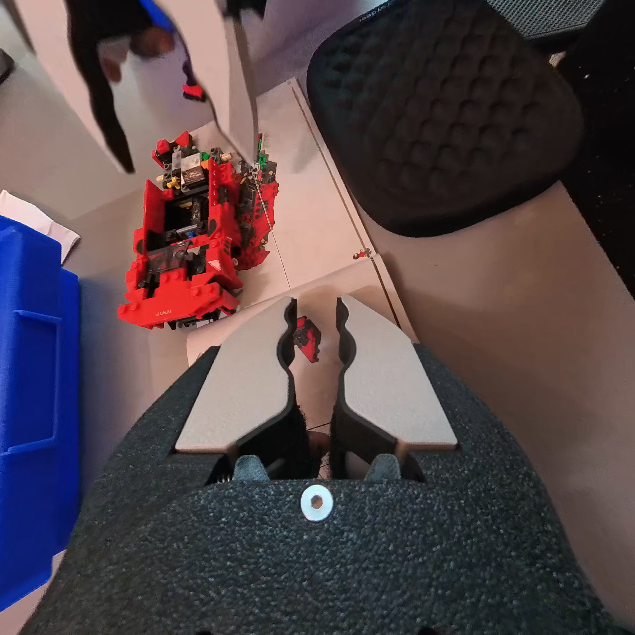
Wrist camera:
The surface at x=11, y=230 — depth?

170 millimeters

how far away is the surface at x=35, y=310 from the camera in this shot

163 millimeters

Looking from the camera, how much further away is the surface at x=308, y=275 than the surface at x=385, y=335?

71 millimeters

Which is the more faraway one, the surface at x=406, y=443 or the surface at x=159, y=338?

the surface at x=159, y=338

